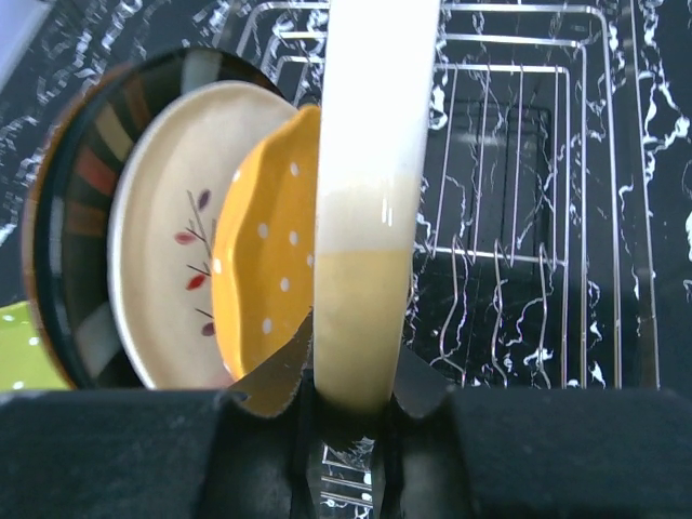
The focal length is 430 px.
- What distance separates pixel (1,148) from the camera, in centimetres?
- 47.8 cm or so.
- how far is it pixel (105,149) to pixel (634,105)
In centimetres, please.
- Close to 43.8 cm.
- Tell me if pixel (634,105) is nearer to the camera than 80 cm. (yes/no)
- yes
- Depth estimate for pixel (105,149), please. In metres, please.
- I'd say 0.172 m.
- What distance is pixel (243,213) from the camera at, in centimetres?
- Depth: 18.6 cm.
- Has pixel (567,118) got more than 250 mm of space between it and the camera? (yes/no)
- yes
